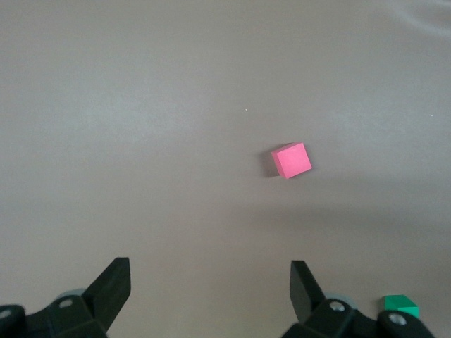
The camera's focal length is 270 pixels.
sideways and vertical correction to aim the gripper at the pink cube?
0.145 m to the right and 0.051 m up

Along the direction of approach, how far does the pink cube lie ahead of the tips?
0.416 m

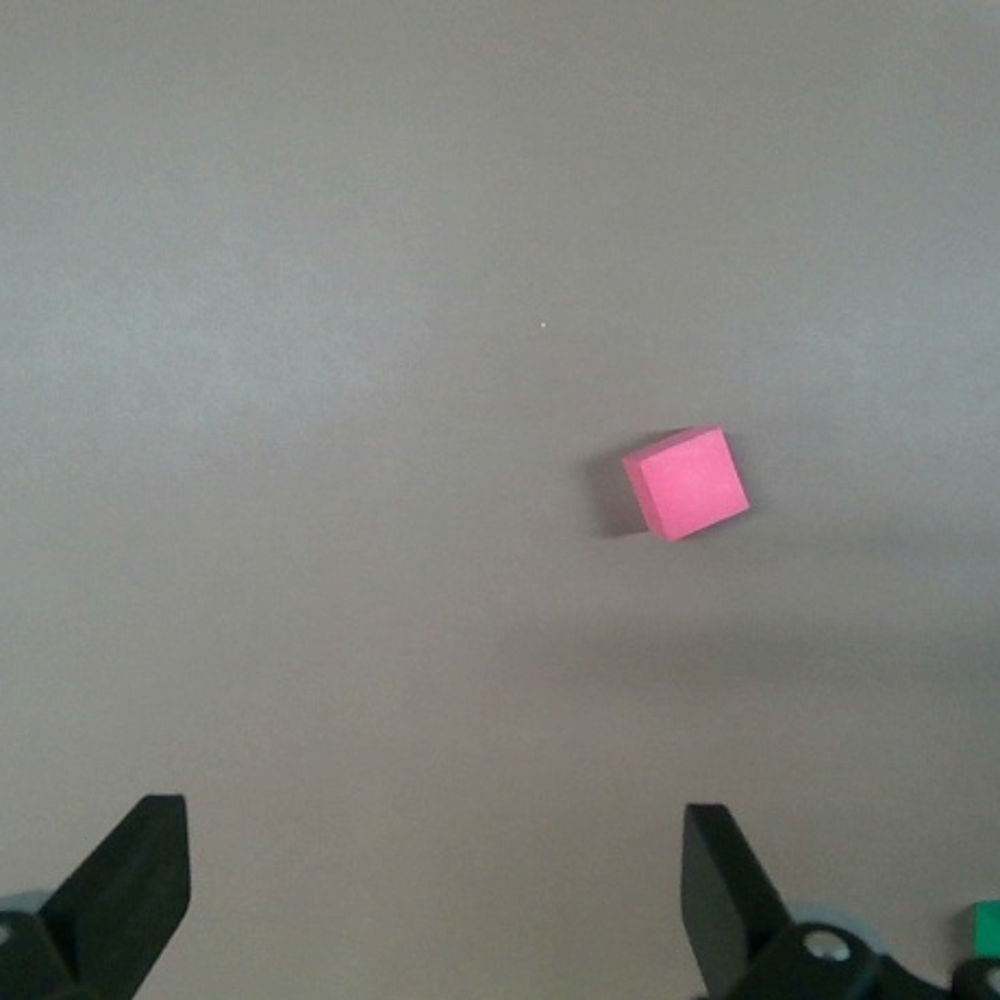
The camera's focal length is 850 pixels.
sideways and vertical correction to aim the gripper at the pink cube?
0.143 m to the right and 0.056 m up

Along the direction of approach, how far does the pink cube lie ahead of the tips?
0.408 m

